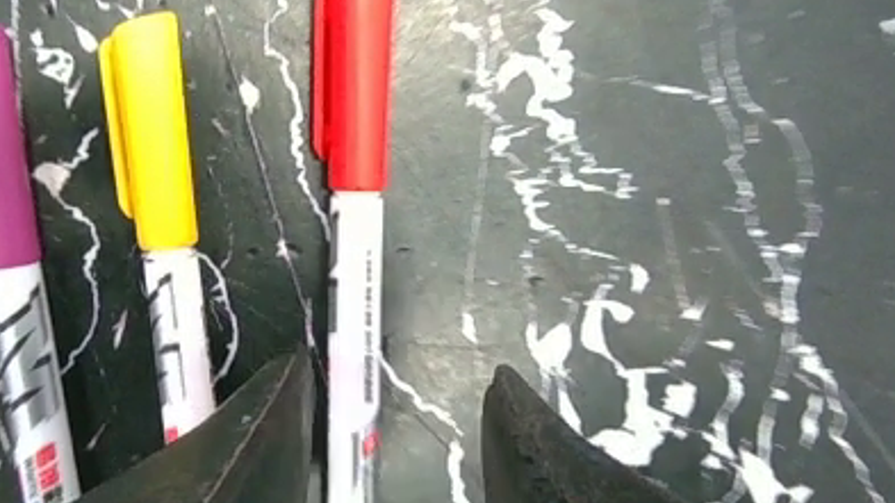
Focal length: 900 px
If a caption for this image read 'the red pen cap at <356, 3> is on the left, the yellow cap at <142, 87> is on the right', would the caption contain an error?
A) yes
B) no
A
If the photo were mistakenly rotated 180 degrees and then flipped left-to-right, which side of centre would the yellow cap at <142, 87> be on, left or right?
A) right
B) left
B
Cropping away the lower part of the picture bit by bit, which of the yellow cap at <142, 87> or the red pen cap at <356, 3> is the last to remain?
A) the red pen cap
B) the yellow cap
A
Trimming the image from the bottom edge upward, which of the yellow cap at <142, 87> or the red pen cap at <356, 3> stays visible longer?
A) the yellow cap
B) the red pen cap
B
